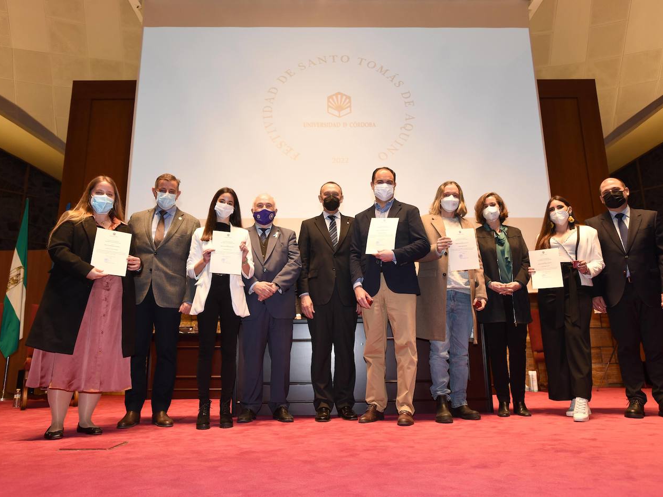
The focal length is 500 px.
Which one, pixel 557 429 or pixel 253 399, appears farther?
pixel 253 399

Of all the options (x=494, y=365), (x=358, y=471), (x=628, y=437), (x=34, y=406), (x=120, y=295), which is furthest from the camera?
(x=34, y=406)

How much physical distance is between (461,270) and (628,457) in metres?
1.42

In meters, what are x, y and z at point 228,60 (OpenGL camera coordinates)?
(-1.12, 2.05, -5.47)

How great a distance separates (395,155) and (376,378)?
9.34 ft

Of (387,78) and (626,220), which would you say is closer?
(626,220)

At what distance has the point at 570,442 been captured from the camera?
86.0 inches

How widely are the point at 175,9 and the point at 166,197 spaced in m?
3.48

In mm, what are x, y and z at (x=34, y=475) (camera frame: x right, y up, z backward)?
(-1024, -781, -1737)

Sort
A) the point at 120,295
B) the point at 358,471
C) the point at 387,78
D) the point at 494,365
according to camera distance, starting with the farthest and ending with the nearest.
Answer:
the point at 387,78
the point at 494,365
the point at 120,295
the point at 358,471

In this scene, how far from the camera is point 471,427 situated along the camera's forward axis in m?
2.69

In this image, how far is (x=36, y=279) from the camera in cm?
667

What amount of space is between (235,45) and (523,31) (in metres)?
3.22

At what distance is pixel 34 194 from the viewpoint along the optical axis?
26.9 ft

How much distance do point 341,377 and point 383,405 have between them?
1.08ft

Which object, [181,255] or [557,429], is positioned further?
[181,255]

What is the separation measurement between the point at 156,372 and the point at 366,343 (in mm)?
1280

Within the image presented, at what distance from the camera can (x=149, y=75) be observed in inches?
213

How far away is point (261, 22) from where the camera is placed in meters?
5.58

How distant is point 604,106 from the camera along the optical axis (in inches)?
283

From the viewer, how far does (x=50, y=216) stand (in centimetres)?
843

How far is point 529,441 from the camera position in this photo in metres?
2.23

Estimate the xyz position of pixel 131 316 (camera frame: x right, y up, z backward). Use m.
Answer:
(-1.10, -0.37, -2.76)
